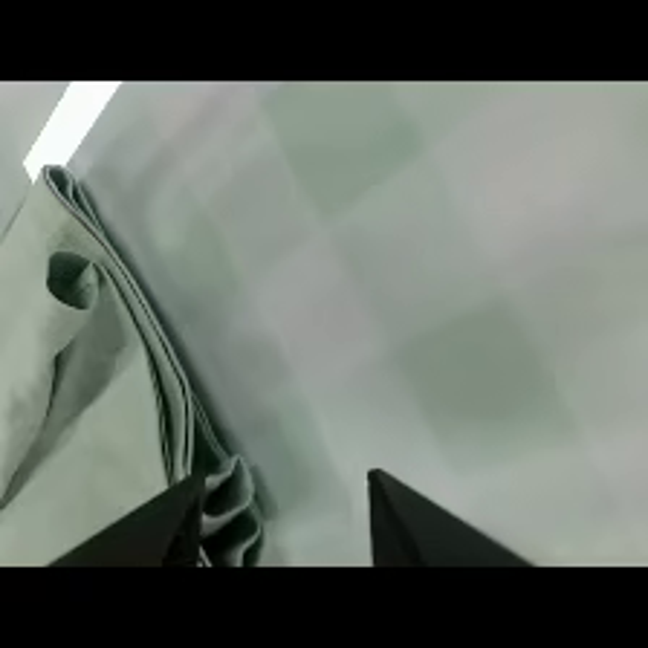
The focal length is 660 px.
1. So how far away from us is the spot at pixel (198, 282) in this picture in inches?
10.0 inches
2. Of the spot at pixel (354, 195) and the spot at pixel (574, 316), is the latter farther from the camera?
no
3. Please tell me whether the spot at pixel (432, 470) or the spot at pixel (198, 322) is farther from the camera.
the spot at pixel (198, 322)
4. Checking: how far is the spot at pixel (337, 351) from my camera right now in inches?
8.7 inches
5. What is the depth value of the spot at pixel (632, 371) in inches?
6.5 inches
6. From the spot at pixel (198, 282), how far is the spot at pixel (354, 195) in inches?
3.1 inches
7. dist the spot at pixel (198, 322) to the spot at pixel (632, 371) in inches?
6.1 inches
